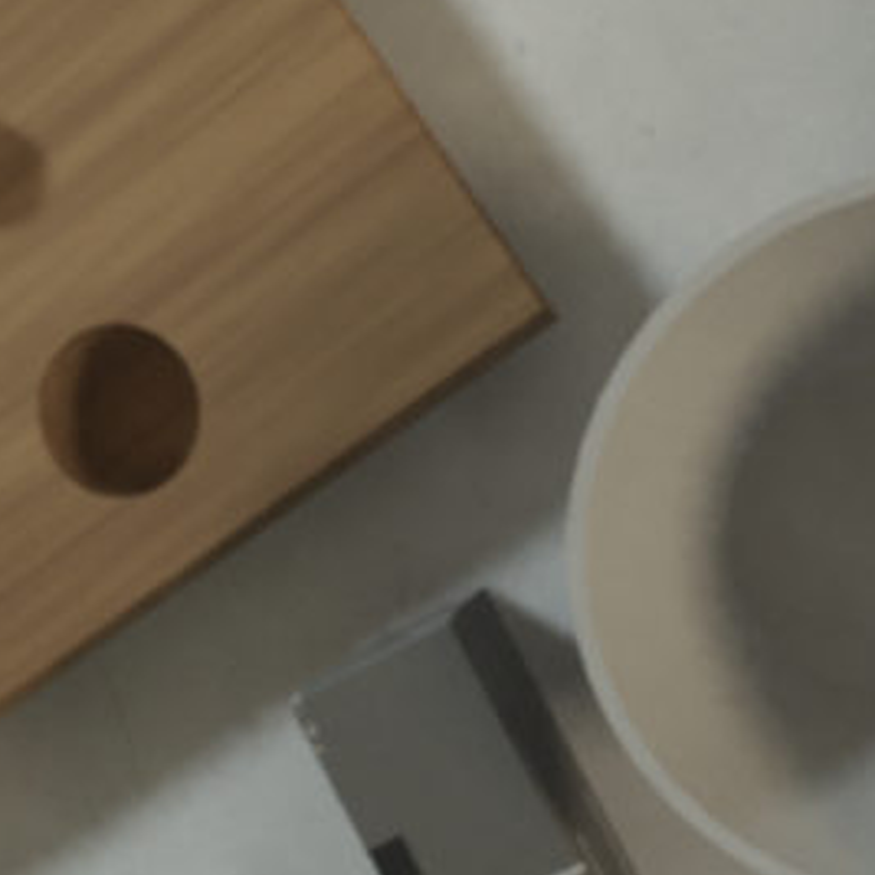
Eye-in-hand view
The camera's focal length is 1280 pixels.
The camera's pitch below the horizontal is 80°.
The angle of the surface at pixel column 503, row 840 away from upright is 90°.
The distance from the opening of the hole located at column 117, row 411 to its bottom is 1.4 cm.
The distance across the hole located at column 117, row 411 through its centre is 2.5 cm.
